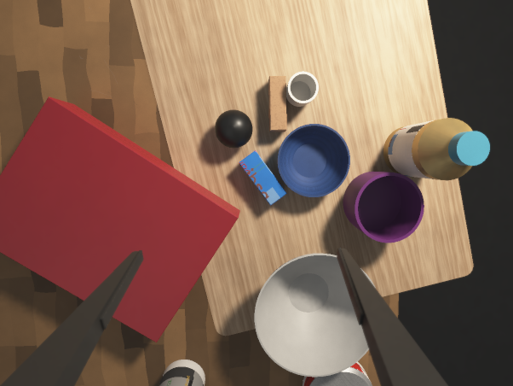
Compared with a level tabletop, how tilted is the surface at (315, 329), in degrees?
49 deg
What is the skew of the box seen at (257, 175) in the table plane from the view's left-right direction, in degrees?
53 deg
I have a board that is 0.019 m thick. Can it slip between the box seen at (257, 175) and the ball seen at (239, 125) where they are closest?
no
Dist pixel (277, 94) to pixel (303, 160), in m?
0.085 m
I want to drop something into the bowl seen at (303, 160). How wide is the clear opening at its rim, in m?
0.079 m
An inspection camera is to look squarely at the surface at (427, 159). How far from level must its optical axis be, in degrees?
35 deg
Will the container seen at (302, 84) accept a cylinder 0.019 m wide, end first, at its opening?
yes
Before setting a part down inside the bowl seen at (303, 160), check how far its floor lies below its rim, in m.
0.030 m
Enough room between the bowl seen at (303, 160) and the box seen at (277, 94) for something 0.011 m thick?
no
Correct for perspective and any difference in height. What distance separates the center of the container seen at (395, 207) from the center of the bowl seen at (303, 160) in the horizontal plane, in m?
0.095 m
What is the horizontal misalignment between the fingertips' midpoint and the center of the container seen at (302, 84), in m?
0.129 m
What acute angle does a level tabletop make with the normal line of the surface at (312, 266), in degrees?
40 deg
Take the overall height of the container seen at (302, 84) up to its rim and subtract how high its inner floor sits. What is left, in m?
0.031 m
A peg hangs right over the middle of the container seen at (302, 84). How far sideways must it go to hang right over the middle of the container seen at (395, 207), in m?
0.161 m
